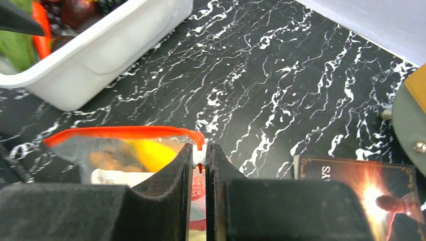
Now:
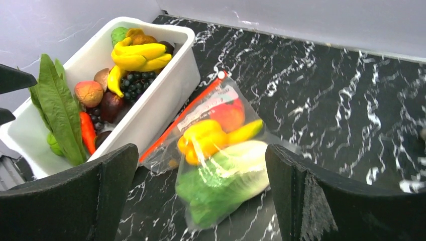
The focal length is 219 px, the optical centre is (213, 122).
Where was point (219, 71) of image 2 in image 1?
[213, 8]
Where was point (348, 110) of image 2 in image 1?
[330, 80]
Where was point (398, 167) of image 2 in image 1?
[358, 137]
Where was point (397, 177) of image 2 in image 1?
[355, 145]
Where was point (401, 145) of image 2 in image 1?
[364, 120]
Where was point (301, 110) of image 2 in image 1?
[289, 70]
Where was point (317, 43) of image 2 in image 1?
[316, 10]
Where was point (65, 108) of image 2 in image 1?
out of view
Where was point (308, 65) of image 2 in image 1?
[303, 30]
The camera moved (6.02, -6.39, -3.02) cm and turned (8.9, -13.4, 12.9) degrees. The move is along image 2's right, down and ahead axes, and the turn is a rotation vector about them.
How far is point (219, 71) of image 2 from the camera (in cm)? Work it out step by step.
Same point in image 1: (213, 8)
Lens distortion: small
Corrected for the turn = (213, 8) rotated by (-8.9, 13.4, -12.9) degrees = (242, 44)
Parallax in y = 44 − 71 = -27 px
Pixels from centre = 44 − 122 = -78 px
Depth = (focal length × move down − pixels from centre × move ahead) / parallax = (219 × (-6.39) − (-78) × (-3.02)) / (-27) = (-1399.41 − 235.56) / (-27) = -1634.97 / (-27) = 60.6 cm
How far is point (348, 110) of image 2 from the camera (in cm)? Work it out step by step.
Same point in image 1: (330, 80)
Lens distortion: small
Corrected for the turn = (330, 80) rotated by (-8.9, 13.4, -12.9) degrees = (390, 76)
Parallax in x = 390 − 348 = 42 px
Pixels from centre = 390 − 213 = 177 px
Depth = (focal length × move right − pixels from centre × move ahead) / parallax = (219 × 6.02 − 177 × (-3.02)) / 42 = (1318.38 − (-534.54)) / 42 = 1852.92 / 42 = 44.1 cm
